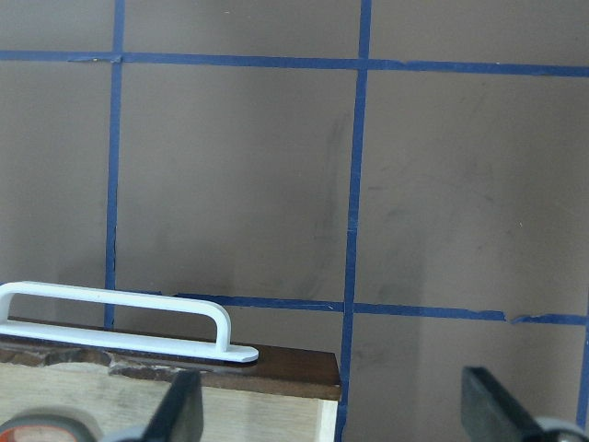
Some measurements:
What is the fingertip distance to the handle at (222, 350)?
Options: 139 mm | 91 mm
139 mm
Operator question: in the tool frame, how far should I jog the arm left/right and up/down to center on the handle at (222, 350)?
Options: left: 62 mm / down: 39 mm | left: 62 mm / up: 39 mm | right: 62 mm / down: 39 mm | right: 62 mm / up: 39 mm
left: 62 mm / down: 39 mm
